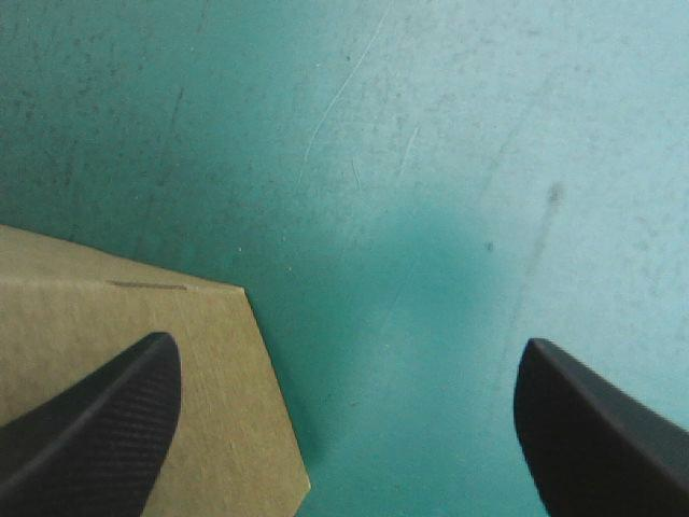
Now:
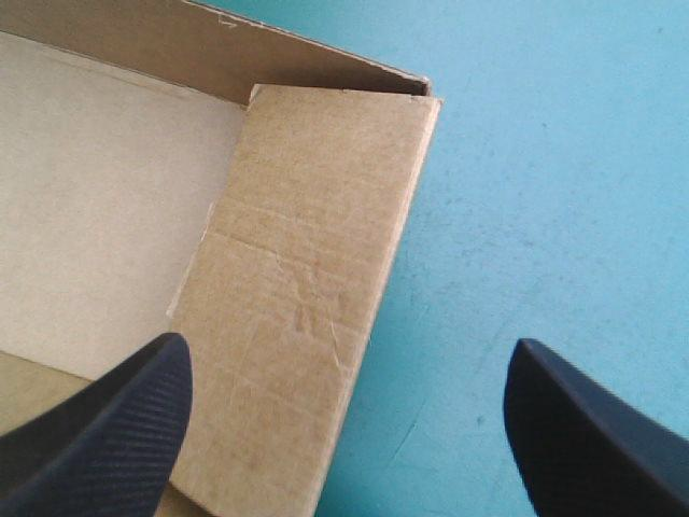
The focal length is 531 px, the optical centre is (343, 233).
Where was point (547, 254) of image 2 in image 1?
[557, 41]
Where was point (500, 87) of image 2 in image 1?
out of view
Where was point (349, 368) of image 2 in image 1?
moved
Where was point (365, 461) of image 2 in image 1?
[367, 304]
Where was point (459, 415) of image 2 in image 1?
[465, 244]
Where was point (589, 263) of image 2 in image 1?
[611, 43]
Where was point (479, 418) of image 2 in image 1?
[490, 245]
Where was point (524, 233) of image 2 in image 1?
[527, 19]
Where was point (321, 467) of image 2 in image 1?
moved
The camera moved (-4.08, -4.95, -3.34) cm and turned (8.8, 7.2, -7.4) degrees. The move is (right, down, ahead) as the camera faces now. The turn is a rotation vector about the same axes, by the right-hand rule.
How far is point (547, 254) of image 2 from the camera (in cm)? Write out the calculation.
Same point in image 1: (557, 41)
Lens distortion: small
Corrected for the turn = (557, 41) rotated by (-8.8, -7.2, 7.4) degrees = (492, 157)
Disparity in y = 157 - 254 = -97 px
Pixels from centre = 157 - 233 = -76 px
Depth = (focal length * move down - pixels from centre * move ahead) / disparity = (531 * (-4.95) - (-76) * (-3.34)) / (-97) = (-2628.45 - 253.84) / (-97) = -2882.29 / (-97) = 29.7 cm
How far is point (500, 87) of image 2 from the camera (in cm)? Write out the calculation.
Same point in image 1: out of view, so can't triangulate
Depth ~ 31.1 cm
